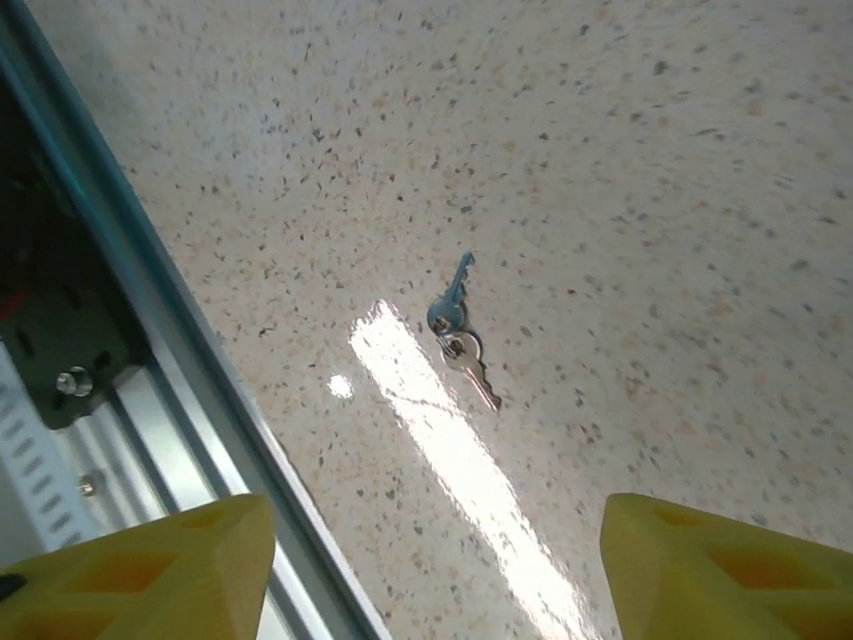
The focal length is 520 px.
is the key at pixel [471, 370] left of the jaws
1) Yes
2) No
2) No
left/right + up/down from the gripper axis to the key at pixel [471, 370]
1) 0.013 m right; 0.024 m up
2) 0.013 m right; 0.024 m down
2) 0.013 m right; 0.024 m down
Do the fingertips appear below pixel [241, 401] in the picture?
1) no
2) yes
2) yes
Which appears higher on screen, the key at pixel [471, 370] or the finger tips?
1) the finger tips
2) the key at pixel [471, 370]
2) the key at pixel [471, 370]
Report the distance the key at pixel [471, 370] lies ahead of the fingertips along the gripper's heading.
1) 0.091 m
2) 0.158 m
1) 0.091 m
